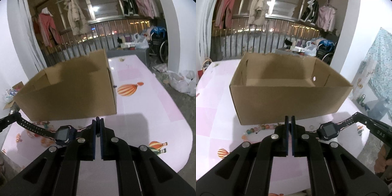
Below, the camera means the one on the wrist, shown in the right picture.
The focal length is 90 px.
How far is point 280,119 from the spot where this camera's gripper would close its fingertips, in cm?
9.1

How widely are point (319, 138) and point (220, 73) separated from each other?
0.477 metres

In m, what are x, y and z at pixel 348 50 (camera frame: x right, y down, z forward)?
(0.808, -0.692, 1.060)

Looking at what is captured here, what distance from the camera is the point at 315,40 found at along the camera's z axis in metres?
1.599

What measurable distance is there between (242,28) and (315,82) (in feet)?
7.299

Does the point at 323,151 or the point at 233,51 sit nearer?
the point at 323,151

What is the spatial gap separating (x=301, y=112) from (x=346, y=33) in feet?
4.937

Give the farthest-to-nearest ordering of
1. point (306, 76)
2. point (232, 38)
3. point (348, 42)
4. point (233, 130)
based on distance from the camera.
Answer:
point (232, 38) → point (348, 42) → point (306, 76) → point (233, 130)

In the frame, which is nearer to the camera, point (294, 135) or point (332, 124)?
point (294, 135)

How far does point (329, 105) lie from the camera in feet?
0.817

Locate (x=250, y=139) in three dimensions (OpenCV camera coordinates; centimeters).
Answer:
(-9.4, 9.1, 17.3)

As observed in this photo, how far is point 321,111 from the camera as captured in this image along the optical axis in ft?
0.840

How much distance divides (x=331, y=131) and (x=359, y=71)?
67.50 inches

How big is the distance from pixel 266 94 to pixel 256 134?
0.102m

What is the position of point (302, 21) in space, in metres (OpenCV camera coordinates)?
(0.227, -1.778, 1.612)

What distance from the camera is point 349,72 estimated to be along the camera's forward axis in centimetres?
135.2

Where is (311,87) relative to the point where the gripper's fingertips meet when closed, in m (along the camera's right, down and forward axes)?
(0.038, -0.051, 0.040)

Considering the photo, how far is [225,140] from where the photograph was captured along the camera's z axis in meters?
0.147

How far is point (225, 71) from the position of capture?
35.1 cm

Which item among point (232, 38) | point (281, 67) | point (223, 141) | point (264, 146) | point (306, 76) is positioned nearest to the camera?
point (264, 146)

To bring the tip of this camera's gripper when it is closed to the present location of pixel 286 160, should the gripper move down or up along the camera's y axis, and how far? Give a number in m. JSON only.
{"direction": "down", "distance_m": 0.095}

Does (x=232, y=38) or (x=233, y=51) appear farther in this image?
(x=233, y=51)

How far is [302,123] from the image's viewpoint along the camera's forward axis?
24.2cm

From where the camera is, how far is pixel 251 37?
5.507ft

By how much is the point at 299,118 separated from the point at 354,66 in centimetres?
157.7

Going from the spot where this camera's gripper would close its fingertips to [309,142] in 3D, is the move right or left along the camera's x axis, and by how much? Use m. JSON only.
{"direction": "right", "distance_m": 0.020}

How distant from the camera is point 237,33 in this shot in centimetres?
146.9
